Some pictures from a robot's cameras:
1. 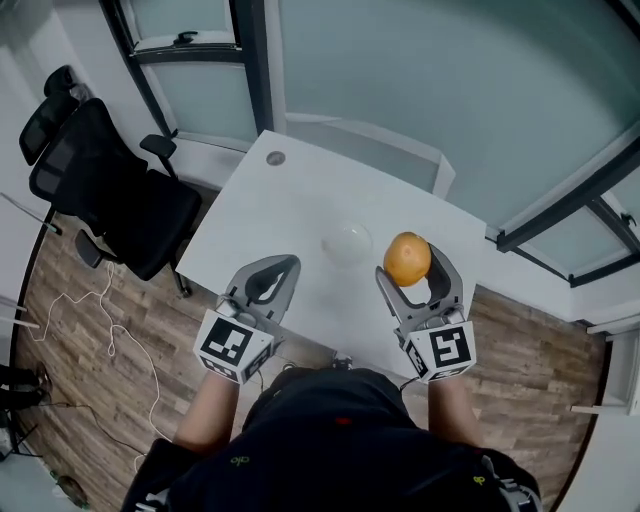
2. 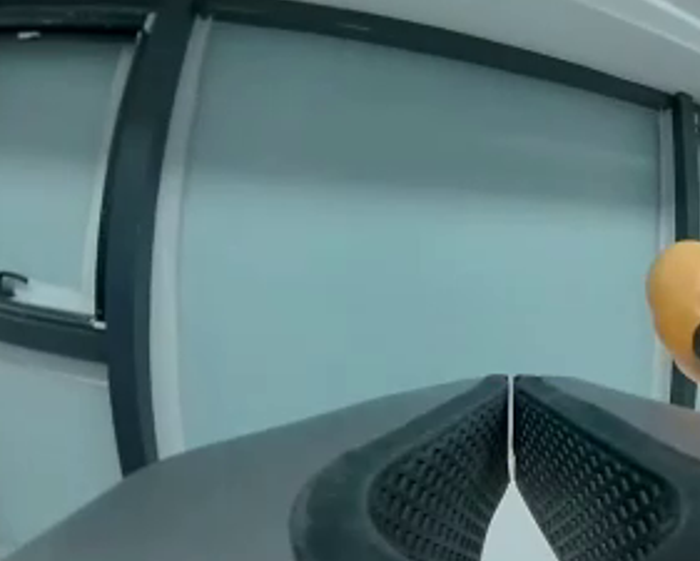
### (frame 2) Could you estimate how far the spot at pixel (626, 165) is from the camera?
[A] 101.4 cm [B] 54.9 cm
A

